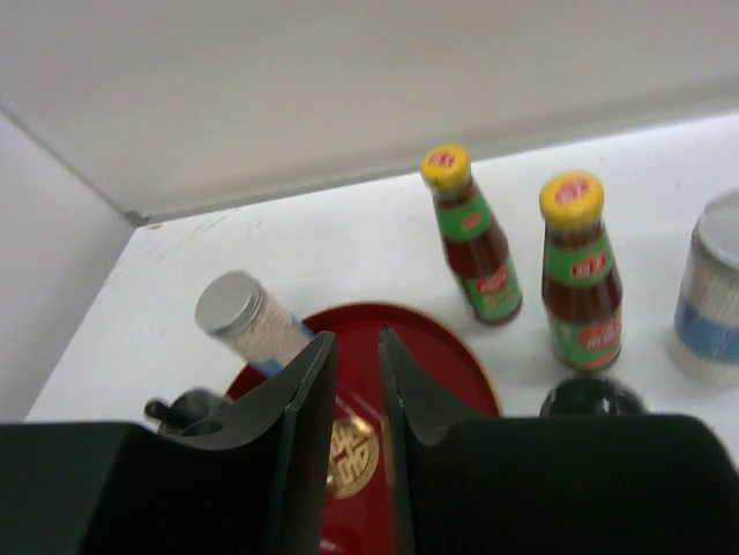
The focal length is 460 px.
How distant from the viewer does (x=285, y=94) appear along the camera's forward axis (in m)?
0.573

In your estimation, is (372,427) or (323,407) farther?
(372,427)

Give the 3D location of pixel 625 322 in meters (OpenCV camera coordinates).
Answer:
(0.215, 0.034, 0.382)

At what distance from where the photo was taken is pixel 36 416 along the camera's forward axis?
63.3 cm

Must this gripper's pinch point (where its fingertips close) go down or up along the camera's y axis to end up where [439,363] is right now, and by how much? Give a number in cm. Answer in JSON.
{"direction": "down", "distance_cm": 5.7}

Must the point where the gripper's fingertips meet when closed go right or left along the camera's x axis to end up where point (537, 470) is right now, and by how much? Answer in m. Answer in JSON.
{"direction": "right", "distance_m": 0.017}

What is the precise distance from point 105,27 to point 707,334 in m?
0.677

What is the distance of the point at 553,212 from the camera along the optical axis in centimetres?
24.7

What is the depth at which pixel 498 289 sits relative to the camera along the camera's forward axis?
1.248 ft

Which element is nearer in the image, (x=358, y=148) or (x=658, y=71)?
(x=658, y=71)

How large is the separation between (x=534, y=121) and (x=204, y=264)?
19.32 inches

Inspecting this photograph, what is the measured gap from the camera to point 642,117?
0.507 m

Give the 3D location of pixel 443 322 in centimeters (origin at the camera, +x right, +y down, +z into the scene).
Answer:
(7.2, 4.0, 45.4)

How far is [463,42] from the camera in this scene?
474 mm

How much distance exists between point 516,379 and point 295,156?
0.453 m

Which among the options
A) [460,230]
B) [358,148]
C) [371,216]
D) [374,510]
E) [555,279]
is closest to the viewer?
[555,279]

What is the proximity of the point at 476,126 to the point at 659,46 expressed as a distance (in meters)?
0.201

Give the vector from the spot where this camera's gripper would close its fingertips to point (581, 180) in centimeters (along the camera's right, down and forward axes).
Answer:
(12.0, -7.4, 9.9)

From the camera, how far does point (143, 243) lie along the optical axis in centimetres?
78.2

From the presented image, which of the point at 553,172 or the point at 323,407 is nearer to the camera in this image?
the point at 323,407

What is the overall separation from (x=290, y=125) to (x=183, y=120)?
16.2 cm

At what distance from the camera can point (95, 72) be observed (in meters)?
0.598

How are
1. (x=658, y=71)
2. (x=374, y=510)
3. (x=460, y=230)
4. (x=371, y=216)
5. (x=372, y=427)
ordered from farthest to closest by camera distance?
(x=371, y=216) → (x=658, y=71) → (x=372, y=427) → (x=374, y=510) → (x=460, y=230)

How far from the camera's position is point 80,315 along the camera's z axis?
0.792 metres

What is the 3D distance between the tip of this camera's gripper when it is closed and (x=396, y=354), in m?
0.034

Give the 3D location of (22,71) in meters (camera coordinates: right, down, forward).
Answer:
(-0.482, -0.290, 0.620)

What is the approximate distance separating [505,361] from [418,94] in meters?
0.329
